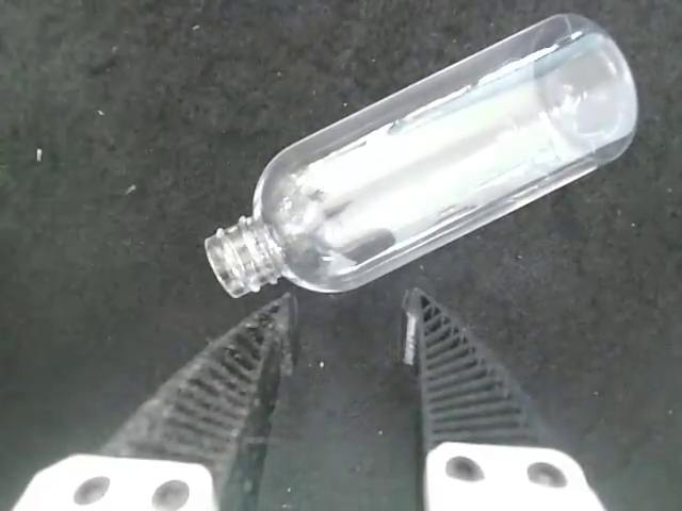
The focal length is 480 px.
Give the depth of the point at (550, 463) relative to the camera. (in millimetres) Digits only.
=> 78
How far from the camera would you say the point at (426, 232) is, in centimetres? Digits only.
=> 12.1
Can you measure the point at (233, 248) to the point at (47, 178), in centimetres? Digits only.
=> 6.7
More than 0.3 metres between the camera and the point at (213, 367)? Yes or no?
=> no
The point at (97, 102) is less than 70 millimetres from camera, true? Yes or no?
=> no
